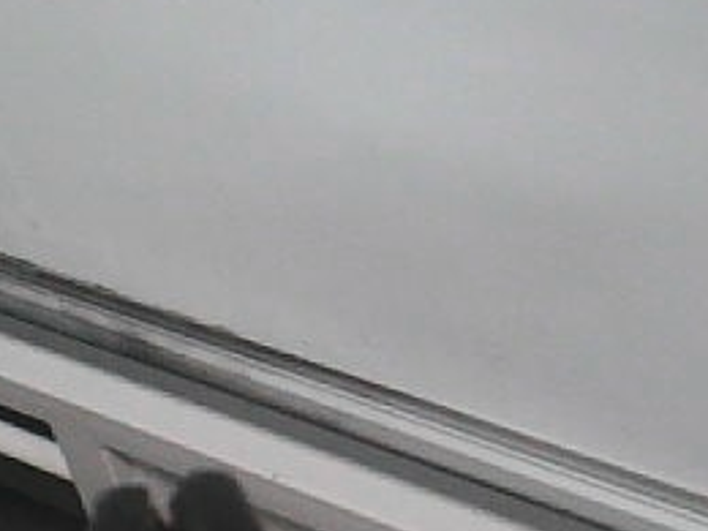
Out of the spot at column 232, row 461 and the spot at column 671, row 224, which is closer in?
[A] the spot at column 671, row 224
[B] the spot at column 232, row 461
[A]
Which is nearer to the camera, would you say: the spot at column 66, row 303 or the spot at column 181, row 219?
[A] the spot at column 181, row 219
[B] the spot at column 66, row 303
[A]
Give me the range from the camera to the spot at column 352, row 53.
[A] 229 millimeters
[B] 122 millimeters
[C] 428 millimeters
[A]
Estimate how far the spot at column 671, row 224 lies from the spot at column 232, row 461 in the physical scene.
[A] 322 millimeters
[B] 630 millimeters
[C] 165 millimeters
[C]
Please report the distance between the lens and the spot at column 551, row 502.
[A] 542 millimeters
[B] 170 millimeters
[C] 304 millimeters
[C]
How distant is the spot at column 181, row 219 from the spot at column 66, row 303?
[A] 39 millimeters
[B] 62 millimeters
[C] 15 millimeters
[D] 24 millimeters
[B]
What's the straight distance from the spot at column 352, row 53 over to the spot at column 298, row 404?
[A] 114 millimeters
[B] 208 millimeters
[A]
